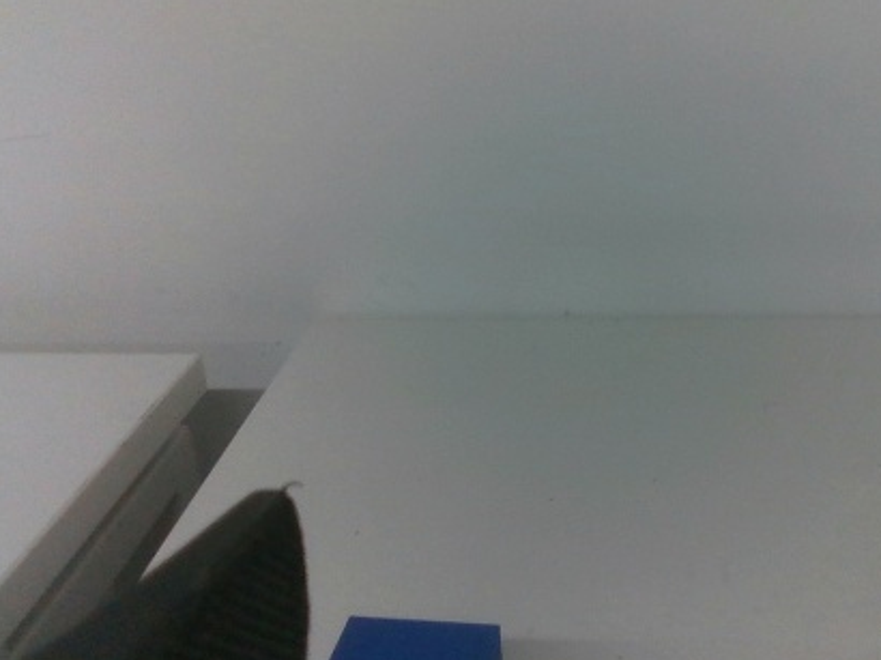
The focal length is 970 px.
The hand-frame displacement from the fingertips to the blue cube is 5.3 centimeters to the left, 14.2 centimeters down and 14.2 centimeters forward.
